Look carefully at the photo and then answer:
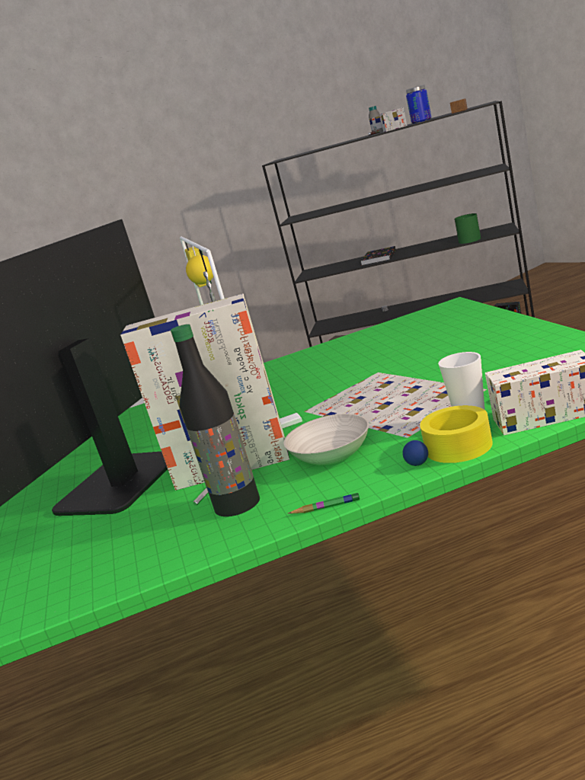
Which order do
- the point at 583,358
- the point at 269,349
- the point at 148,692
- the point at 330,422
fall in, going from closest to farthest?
1. the point at 583,358
2. the point at 330,422
3. the point at 148,692
4. the point at 269,349

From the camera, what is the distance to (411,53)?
4064mm

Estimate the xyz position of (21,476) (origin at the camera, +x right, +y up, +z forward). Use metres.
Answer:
(-0.429, -0.137, 1.138)

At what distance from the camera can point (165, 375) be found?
1.19 metres

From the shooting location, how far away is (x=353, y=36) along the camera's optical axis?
12.561 feet

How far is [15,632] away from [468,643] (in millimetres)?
1160

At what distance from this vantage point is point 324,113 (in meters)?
3.79

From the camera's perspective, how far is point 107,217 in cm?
323.0

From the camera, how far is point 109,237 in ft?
4.58

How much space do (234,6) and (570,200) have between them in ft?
8.06

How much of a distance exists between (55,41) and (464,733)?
2976 mm

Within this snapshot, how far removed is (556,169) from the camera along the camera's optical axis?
4602 mm

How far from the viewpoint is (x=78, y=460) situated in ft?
5.03

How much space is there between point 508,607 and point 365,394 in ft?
2.55

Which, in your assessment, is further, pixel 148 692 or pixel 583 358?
pixel 148 692

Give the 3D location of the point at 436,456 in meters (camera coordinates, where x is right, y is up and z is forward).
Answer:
(0.222, -0.103, 1.108)

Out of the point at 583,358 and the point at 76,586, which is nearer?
the point at 76,586

